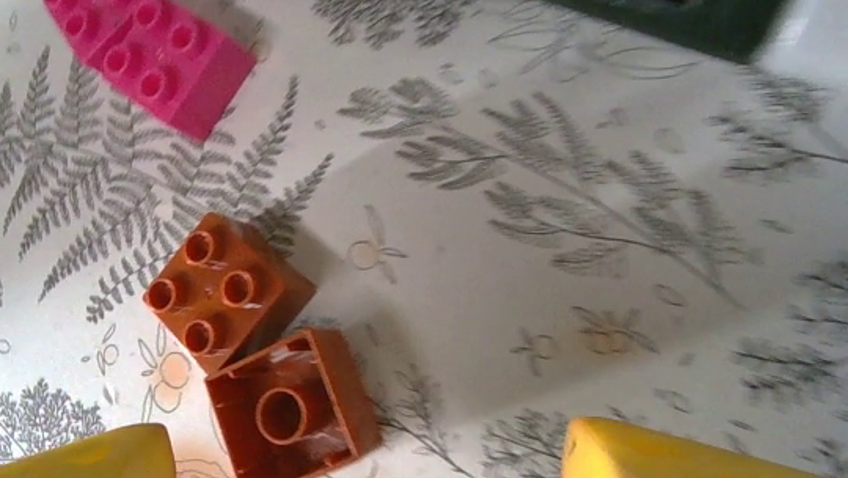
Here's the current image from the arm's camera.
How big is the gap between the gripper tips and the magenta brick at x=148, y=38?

14.1cm.

